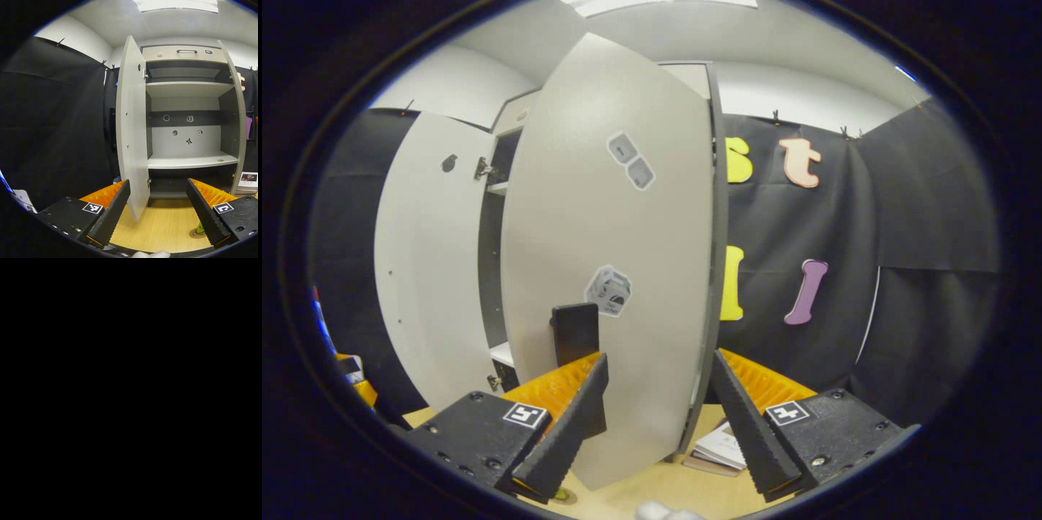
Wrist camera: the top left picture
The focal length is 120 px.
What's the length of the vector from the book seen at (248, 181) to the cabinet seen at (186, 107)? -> 69.9 cm.
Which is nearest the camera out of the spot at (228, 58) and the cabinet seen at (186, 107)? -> The spot at (228, 58).
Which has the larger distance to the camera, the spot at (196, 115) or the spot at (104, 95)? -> The spot at (104, 95).
